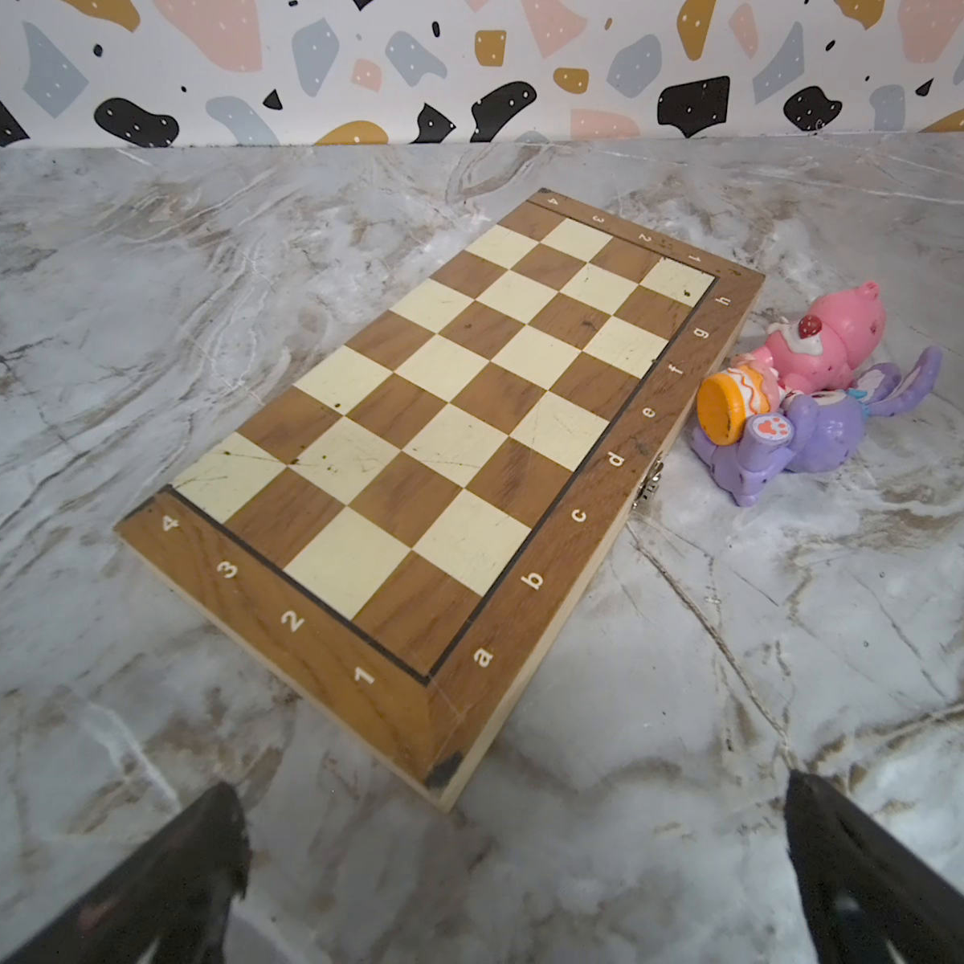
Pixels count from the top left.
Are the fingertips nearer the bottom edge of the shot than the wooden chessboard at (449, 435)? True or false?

True.

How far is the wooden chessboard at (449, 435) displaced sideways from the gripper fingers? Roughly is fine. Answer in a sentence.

Lining my fingers up with the wooden chessboard at (449, 435) takes a sideways move of 1 in to the left.

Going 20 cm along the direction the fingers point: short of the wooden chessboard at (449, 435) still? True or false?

False

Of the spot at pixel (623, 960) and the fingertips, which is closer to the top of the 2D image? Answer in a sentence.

The fingertips are closer to the top edge than the spot at pixel (623, 960).

